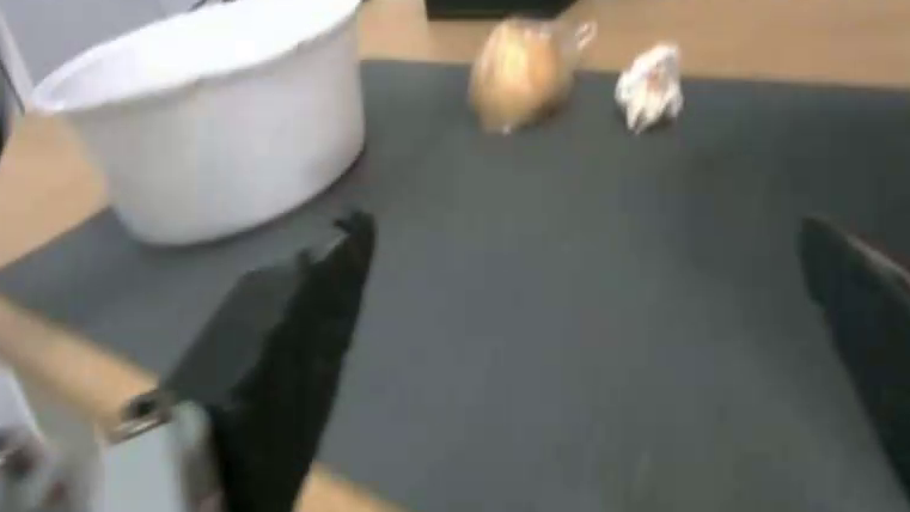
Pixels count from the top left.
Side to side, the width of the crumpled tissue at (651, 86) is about 53 millimetres.
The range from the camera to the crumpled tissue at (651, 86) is 454 millimetres.
